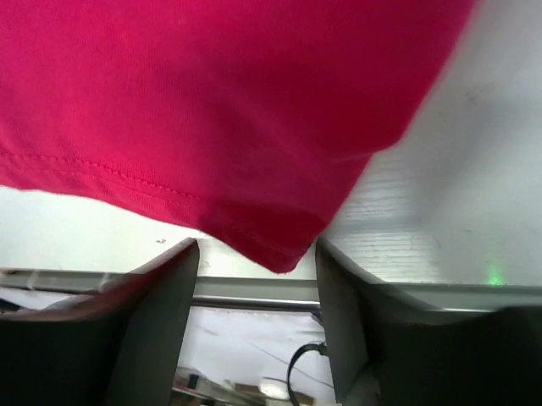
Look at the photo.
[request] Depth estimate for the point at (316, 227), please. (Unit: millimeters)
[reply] Close to 128 millimeters.
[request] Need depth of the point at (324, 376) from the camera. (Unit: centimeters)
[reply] It's roughly 36.8 centimeters from the lens.
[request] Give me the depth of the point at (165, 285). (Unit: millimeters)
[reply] The point at (165, 285) sits about 98 millimeters away.
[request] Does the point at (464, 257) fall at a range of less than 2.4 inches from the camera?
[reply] No
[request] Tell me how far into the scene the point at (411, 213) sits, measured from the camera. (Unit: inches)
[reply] 4.5 inches from the camera.
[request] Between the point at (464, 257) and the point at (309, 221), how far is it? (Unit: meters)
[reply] Straight line: 0.065 meters.
